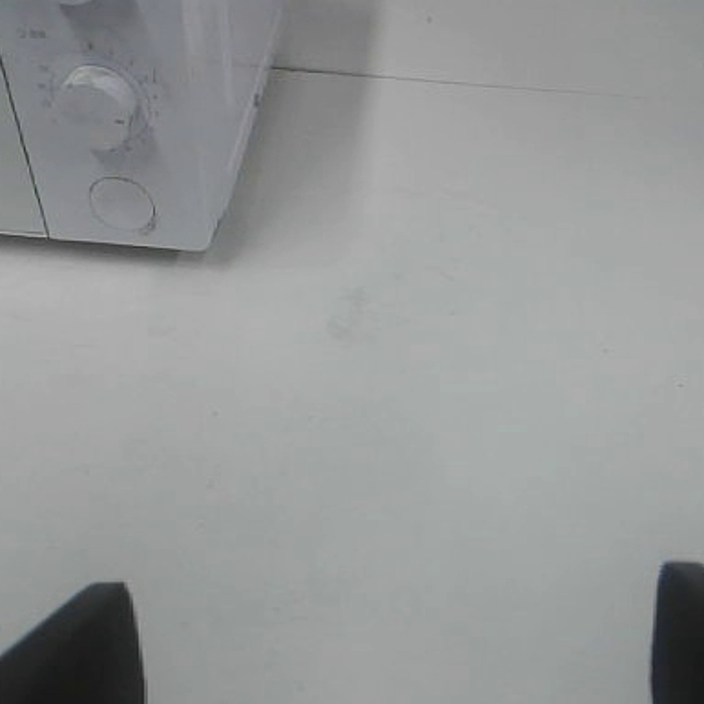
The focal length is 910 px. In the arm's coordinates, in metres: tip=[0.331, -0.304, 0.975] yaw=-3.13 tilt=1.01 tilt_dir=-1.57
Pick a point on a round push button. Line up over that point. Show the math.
Round push button: at (123, 205)
Going straight down, the gripper lands: below the picture
Offset right in the picture ≈ -0.130 m
Offset up in the picture ≈ 0.340 m
Picture right, in the arm's axes = (cos(yaw), sin(yaw)) = (cos(-3.13), sin(-3.13)) = (-1.000, -0.012)
Picture up, in the arm's axes = (-sin(yaw), cos(yaw)) = (0.012, -1.000)
Move = offset right · picture right + offset up · picture up = -0.130 · (-1.000, -0.012) + 0.340 · (0.012, -1.000) = (0.134, -0.338) m
New position = tip + move = (0.331, -0.304) + (0.134, -0.338) = (0.465, -0.642) m
Length of the move = √(0.134² + (-0.338)²) = 0.364 m
Lined up before the move (within 0.02 m)? 0.364 ≥ 0.02, so no
